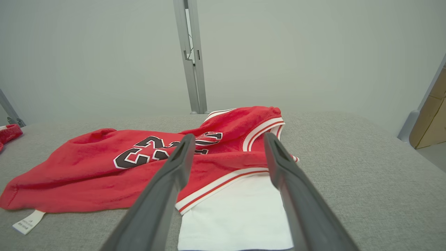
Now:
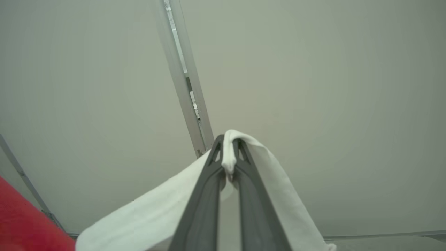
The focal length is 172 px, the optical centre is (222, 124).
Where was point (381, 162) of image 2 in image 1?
[335, 72]
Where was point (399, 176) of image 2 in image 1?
[347, 86]
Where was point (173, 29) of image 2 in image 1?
out of view
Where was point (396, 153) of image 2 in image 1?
[348, 65]
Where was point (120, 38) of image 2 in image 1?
out of view
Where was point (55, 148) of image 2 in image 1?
[39, 47]
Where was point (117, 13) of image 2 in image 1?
out of view
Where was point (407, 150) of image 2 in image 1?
[356, 63]
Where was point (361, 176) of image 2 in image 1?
[320, 83]
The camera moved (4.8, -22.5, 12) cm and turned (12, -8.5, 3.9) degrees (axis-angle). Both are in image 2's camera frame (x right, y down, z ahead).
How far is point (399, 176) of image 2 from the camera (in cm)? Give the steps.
In image 1: (347, 86)
Lens distortion: too large to triangulate
Estimated depth ≈ 52.7 cm
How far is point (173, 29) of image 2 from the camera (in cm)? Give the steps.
In image 1: out of view, so can't triangulate
Estimated depth ≈ 50.2 cm
